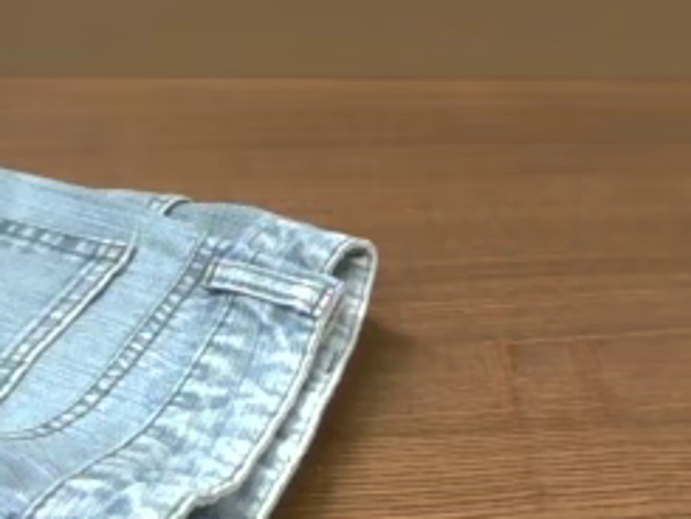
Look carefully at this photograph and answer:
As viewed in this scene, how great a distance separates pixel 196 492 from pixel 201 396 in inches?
2.45

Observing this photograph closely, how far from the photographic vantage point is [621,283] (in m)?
0.429

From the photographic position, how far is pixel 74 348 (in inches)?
13.48

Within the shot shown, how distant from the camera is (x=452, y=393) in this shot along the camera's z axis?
1.206 feet

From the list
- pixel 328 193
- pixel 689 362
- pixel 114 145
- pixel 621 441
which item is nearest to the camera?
pixel 621 441

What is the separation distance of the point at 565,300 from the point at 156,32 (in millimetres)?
330

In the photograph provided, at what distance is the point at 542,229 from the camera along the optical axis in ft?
1.527

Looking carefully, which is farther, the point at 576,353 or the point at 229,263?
the point at 576,353

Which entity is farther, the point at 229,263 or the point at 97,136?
the point at 97,136

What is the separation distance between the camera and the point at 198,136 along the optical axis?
546 millimetres

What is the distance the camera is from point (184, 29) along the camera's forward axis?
596 millimetres

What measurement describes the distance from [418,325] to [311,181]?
0.439 feet

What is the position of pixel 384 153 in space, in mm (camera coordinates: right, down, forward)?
(23, -62, 529)

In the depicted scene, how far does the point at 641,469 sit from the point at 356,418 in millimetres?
107

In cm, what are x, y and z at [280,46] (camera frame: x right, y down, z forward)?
(-4.3, -14.2, 60.4)

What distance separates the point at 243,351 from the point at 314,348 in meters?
0.025

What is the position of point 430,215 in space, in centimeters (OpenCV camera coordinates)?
(4.4, -2.3, 47.5)

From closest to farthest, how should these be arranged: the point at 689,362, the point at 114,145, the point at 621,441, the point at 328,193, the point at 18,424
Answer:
the point at 18,424 < the point at 621,441 < the point at 689,362 < the point at 328,193 < the point at 114,145

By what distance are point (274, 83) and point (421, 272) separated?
229mm

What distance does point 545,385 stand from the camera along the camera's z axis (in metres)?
0.372

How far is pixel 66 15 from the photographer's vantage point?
0.588m

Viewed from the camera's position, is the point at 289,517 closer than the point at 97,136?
Yes

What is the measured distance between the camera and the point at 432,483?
13.00 inches
